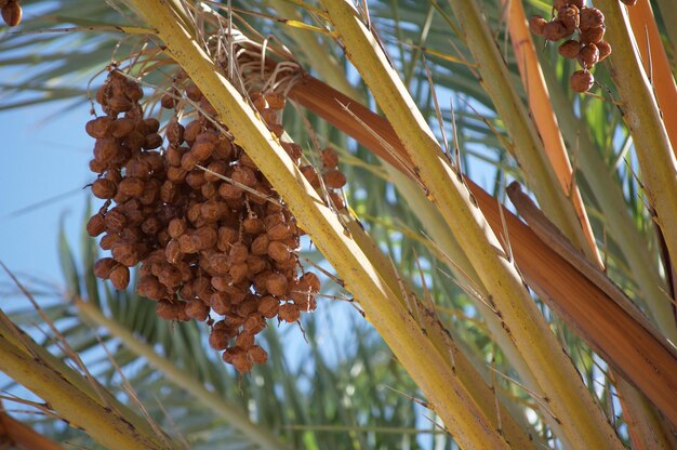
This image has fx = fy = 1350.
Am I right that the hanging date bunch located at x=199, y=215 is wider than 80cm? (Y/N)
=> N.
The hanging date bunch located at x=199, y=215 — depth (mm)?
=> 1770mm.
